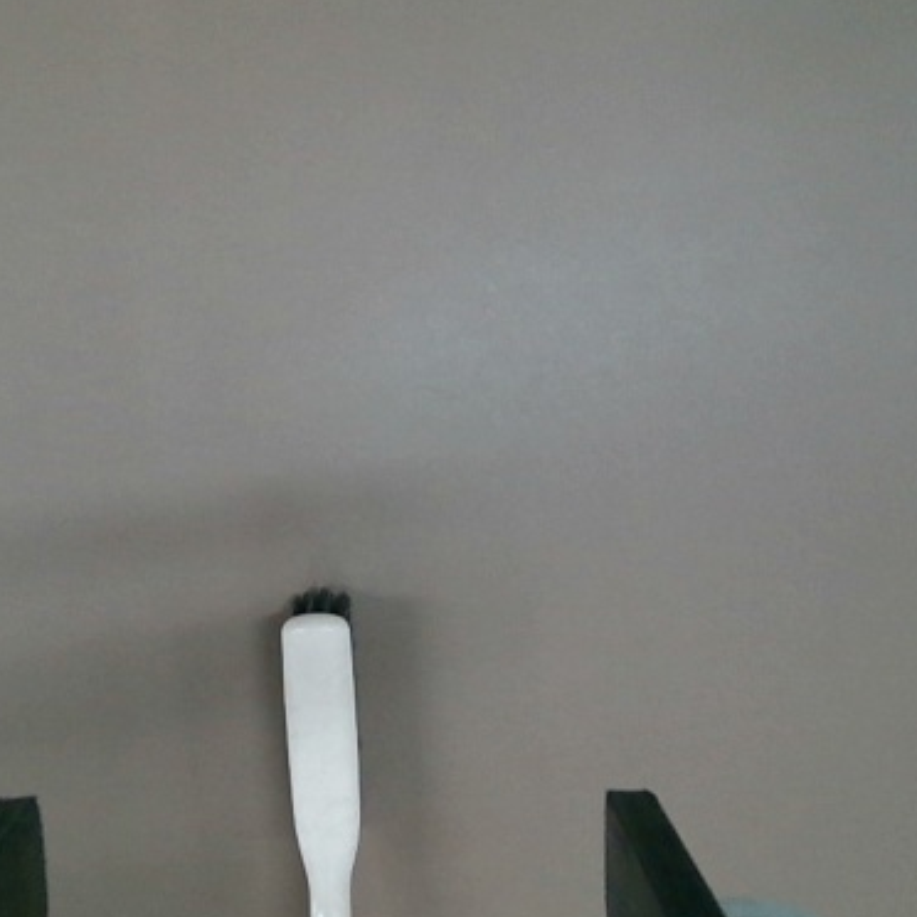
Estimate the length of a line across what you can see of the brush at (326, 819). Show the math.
Physical size ≈ 3.6 cm
Endpoints: (294, 821), (358, 818)
Size in pixels = √((358 - 294)² + (821 - 818)²) = 64 px
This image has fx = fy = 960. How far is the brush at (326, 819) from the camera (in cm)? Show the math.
Distance = focal length × physical size / size in pixels = 960 × 3.6 / 64 = 54.0 cm
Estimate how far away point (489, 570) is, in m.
0.574
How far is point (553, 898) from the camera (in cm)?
58.7
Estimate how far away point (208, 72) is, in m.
0.556
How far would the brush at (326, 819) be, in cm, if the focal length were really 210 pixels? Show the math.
Distance = focal length × physical size / size in pixels = 210 × 3.6 / 64 = 11.8 cm
